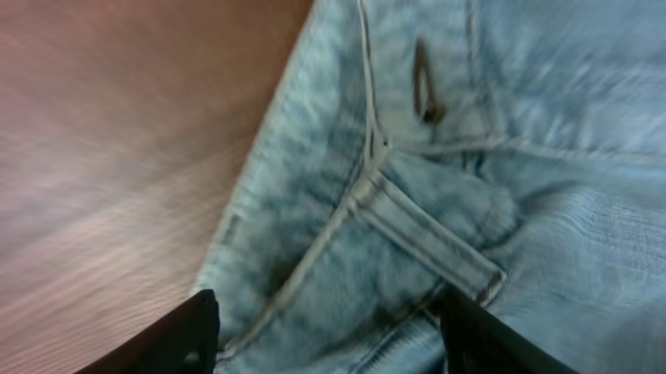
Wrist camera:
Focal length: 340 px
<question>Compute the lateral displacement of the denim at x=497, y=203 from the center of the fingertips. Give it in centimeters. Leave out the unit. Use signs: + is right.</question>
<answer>+7.4</answer>
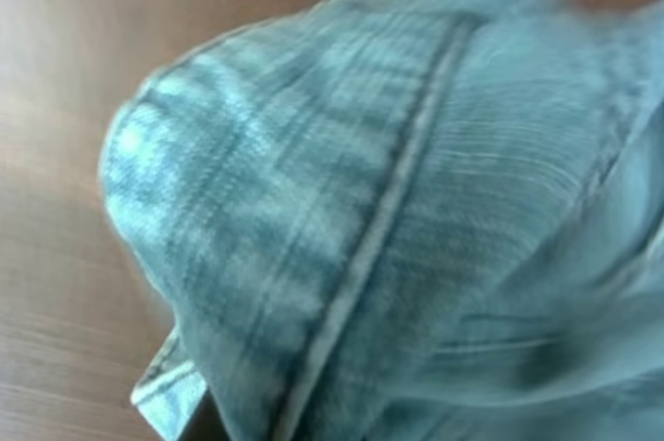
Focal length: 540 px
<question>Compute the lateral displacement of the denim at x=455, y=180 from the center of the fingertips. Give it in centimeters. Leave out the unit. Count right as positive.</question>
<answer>+8.6</answer>
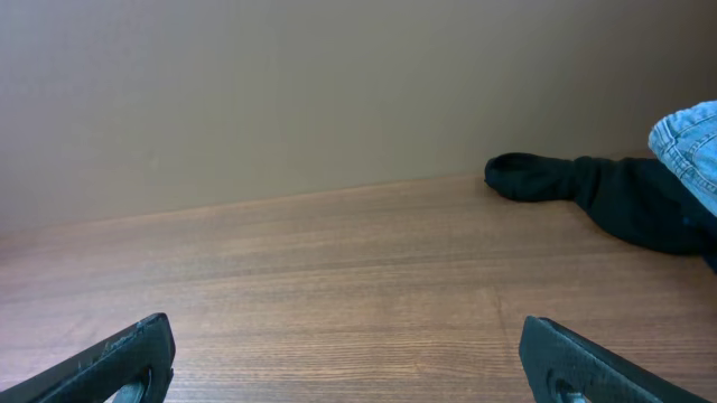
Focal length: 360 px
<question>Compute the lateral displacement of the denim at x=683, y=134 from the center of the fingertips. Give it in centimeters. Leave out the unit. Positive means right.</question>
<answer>+29.6</answer>
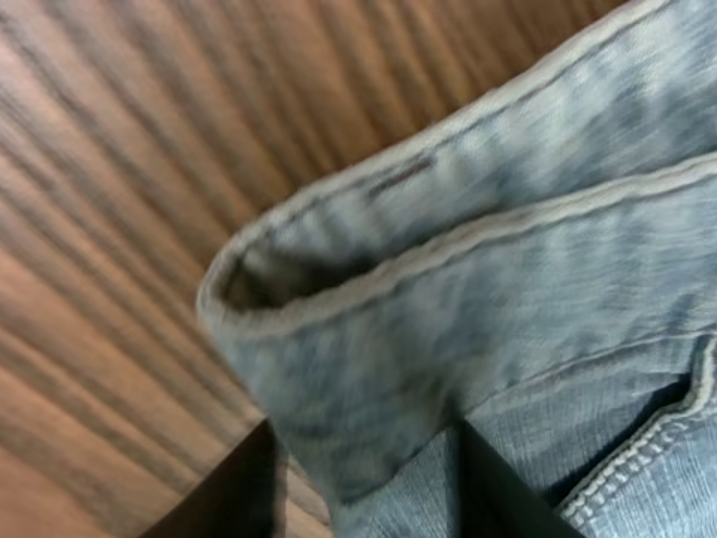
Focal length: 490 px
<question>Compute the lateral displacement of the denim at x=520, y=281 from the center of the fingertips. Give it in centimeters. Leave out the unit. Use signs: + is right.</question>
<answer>+2.9</answer>
